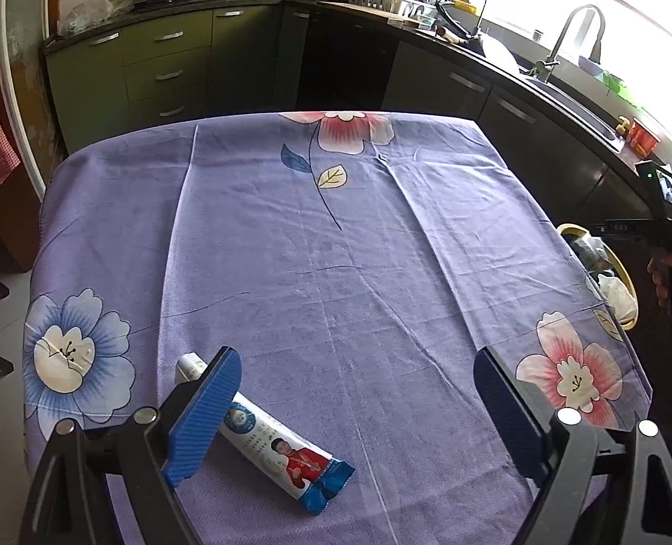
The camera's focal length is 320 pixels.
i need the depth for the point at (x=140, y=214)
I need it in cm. 27.5 centimeters.
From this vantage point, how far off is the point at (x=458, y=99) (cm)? 84.3 centimeters.
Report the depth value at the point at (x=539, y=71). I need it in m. 0.842 meters.
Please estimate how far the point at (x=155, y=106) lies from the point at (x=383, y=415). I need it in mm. 1786 millimeters.
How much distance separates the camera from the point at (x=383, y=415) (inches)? 8.1 inches.
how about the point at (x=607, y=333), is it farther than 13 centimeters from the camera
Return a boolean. True
